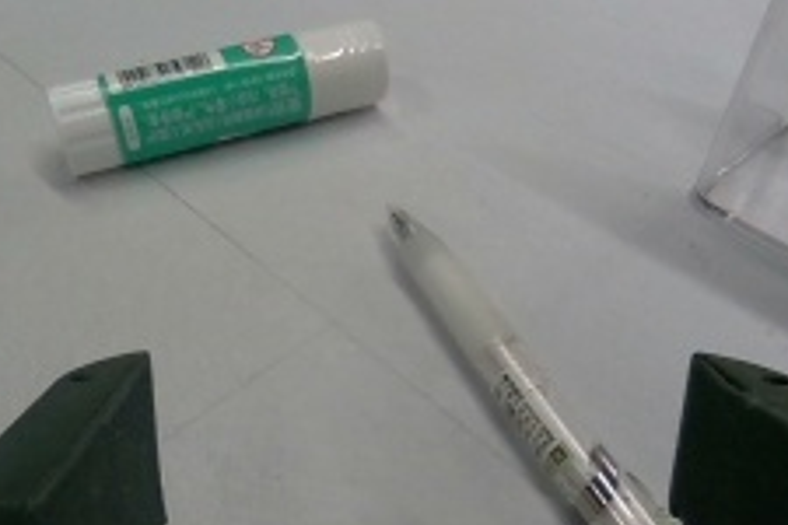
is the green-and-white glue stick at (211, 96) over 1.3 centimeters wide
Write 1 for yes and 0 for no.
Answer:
1
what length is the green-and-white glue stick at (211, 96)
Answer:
Approximately 9.8 centimeters
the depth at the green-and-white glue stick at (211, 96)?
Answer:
Approximately 21.1 centimeters
